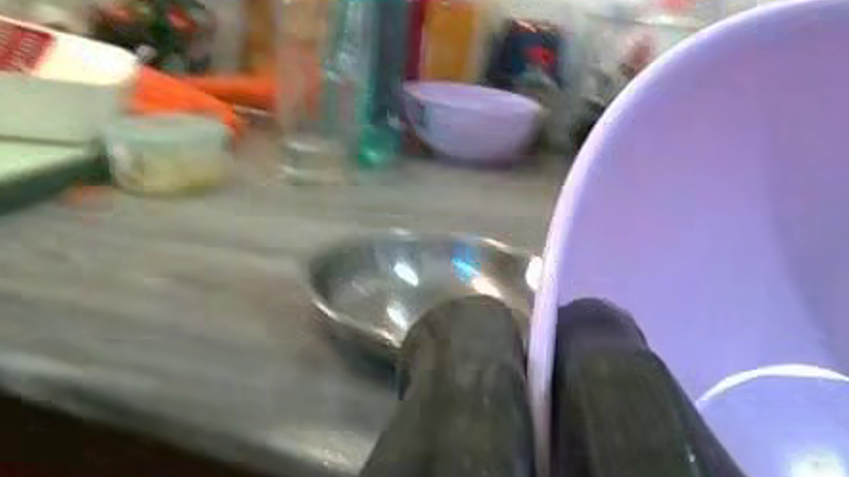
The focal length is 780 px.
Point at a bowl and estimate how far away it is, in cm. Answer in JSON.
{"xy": [474, 125], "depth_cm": 75.1}
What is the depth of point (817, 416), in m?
0.138
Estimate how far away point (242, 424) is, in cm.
32.5
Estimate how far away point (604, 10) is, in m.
0.879
